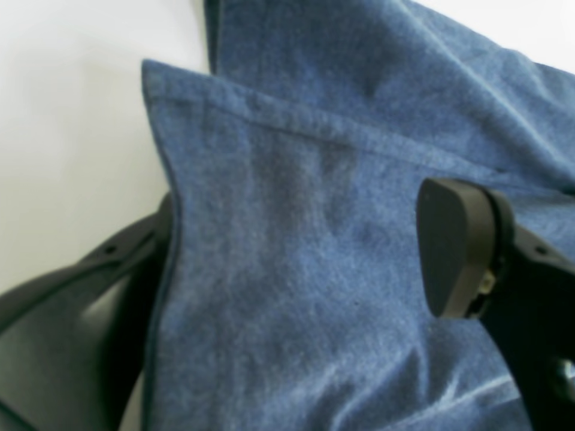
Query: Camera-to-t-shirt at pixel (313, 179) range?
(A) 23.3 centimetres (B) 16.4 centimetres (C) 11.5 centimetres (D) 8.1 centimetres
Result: C
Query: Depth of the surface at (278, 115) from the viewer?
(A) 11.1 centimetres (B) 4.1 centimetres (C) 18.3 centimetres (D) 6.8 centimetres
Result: A
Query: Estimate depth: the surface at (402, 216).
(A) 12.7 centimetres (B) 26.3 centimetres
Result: A
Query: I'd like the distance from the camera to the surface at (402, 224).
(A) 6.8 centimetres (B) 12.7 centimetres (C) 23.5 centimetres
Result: B
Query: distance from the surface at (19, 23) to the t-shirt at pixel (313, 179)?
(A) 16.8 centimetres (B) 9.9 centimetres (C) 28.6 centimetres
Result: B
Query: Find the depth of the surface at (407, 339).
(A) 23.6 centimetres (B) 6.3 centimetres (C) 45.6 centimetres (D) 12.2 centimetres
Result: D
